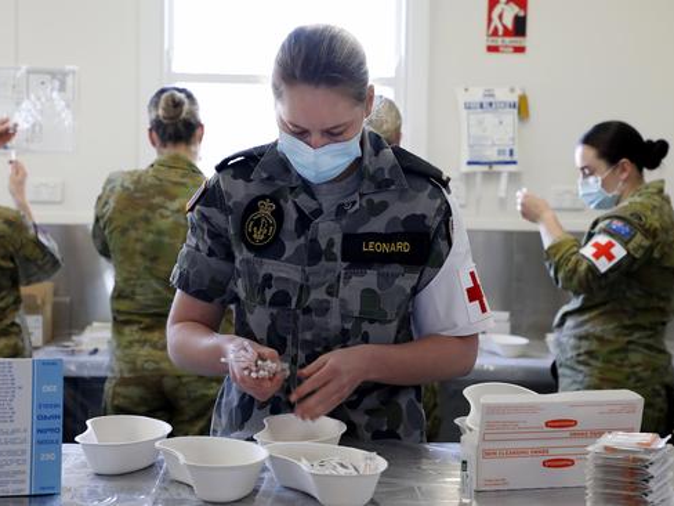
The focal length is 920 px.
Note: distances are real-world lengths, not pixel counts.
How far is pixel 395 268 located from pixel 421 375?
8.1 inches

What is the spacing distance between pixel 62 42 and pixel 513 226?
2074 millimetres

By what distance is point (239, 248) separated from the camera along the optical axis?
1.75 m

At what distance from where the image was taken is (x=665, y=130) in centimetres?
404

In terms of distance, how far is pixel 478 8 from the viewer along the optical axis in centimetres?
396

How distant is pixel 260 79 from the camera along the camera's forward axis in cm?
399

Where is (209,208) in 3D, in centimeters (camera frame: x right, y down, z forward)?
(-25, -9, 176)

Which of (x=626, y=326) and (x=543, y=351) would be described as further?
(x=543, y=351)

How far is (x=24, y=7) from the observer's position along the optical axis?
3799 mm

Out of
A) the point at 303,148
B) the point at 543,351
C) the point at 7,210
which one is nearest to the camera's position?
the point at 303,148

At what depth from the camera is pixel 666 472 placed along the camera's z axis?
1.45 meters

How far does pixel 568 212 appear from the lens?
4012 millimetres

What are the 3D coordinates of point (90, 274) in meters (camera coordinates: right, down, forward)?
(-1.05, 0.09, 3.88)

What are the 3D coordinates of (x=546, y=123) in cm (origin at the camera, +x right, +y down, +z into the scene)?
(90, -56, 400)

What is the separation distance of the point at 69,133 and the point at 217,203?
2322 mm

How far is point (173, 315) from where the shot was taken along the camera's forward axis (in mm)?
1826

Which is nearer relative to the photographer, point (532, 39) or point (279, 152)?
point (279, 152)

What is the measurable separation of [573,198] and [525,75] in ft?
1.87

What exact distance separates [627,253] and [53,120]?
2.39 metres

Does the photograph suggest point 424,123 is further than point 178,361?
Yes

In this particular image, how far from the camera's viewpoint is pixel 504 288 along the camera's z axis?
399 centimetres

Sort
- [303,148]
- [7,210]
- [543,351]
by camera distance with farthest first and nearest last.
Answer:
[543,351] → [7,210] → [303,148]

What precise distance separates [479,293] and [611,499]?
47cm
